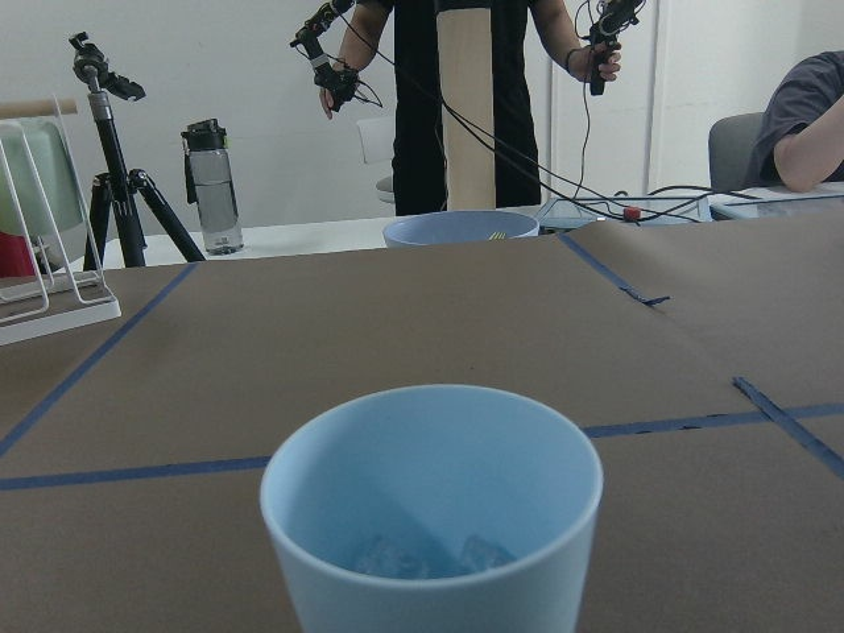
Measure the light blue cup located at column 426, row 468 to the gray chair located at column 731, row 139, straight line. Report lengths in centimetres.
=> 186.1 cm
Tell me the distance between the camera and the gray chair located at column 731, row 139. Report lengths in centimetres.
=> 172.7 cm
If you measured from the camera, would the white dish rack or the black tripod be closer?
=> The white dish rack
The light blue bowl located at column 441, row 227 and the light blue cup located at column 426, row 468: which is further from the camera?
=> The light blue bowl
